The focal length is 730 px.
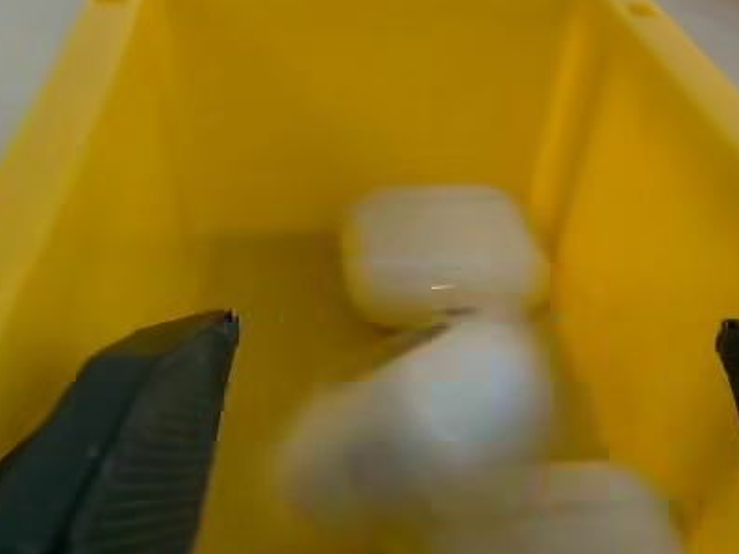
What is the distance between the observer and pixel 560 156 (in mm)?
205

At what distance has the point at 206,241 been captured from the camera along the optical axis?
0.686 feet

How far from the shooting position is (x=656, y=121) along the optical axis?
0.503 feet

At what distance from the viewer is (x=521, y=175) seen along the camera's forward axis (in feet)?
0.715

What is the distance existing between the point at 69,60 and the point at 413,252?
9.1 centimetres

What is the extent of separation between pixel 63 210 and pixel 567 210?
0.450 ft

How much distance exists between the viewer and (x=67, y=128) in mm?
120

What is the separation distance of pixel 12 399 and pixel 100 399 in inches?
0.92

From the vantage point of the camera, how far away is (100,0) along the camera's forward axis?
159mm

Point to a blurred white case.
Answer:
(432, 414)

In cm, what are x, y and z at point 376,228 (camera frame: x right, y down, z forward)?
(0.2, -1.3, 19.9)

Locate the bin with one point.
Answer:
(656, 201)

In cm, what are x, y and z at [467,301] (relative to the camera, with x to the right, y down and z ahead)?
(2.6, 0.6, 18.9)

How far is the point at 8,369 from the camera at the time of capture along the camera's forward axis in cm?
8.6

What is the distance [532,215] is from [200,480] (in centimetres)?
15.6

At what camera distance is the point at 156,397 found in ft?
0.239
